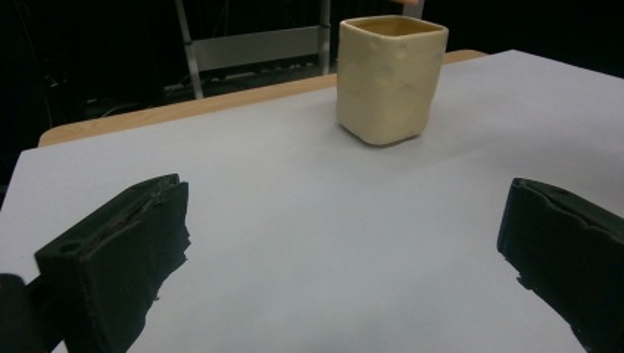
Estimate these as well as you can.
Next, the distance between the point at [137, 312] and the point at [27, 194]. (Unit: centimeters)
29.0
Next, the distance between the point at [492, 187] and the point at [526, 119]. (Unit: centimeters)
16.7
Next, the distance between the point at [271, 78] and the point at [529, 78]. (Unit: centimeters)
179.1
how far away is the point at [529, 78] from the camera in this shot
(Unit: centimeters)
50.2
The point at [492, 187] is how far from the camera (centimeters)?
28.4
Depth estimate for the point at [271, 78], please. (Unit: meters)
2.112
